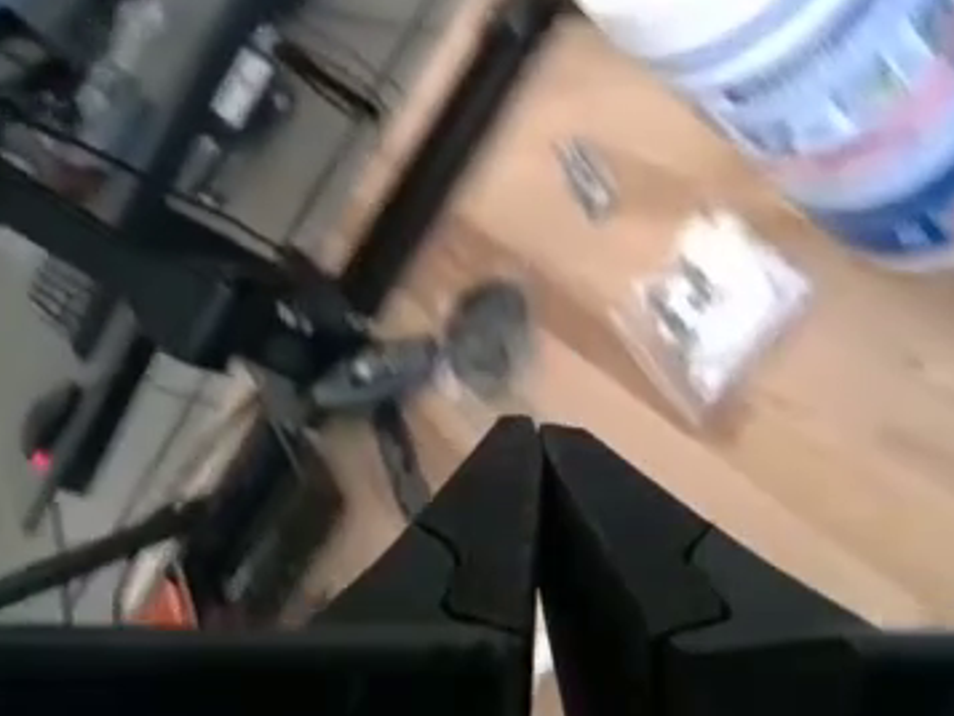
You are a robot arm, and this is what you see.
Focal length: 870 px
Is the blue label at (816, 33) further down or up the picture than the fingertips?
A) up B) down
A)
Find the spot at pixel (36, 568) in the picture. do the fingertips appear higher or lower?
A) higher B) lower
A)
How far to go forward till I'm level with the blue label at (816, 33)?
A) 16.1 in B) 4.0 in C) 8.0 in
C)
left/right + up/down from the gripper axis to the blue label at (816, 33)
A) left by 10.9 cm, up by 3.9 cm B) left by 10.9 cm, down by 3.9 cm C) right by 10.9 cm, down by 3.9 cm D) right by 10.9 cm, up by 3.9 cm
D)
